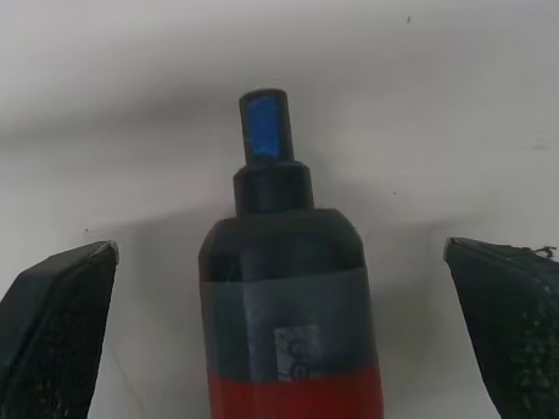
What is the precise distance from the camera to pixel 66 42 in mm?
110

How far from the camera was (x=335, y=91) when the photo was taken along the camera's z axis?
0.380 feet

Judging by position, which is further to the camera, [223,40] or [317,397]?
[223,40]

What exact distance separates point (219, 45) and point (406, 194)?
55mm

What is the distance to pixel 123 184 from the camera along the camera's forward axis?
0.358 feet

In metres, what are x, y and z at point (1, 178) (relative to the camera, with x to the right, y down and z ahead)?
(-0.063, -0.007, 0.107)

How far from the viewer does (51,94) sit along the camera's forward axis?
109 millimetres

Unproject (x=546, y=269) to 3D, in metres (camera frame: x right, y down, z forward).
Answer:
(0.040, 0.009, 0.077)

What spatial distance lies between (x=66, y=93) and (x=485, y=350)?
10.2 cm

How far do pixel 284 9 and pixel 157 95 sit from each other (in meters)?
0.036

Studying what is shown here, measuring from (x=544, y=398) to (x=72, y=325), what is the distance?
0.233ft

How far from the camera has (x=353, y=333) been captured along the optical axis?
0.290ft

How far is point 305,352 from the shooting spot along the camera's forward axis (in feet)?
0.278

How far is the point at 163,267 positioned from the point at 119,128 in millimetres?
33

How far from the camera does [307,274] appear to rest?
0.087 m

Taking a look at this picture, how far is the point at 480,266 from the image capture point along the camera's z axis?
0.298ft

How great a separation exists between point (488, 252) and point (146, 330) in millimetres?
70

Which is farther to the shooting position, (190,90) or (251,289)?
(190,90)

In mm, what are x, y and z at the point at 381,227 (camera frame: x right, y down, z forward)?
(23, 4, 113)

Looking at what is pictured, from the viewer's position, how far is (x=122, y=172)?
0.109 m

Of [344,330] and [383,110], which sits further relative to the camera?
[383,110]
